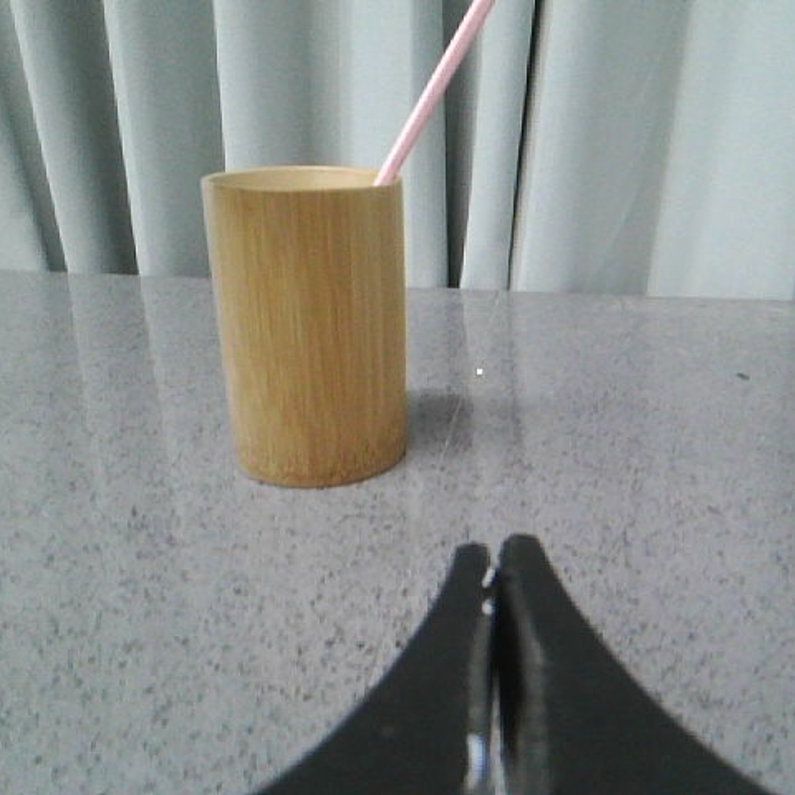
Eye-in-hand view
How far does the bamboo cup located at (307, 239) extend at its longest, in mm?

I make the bamboo cup located at (307, 239) about 147 millimetres.

Any idea how wide the bamboo cup located at (307, 239) is, in mm?

Maybe 78 millimetres.

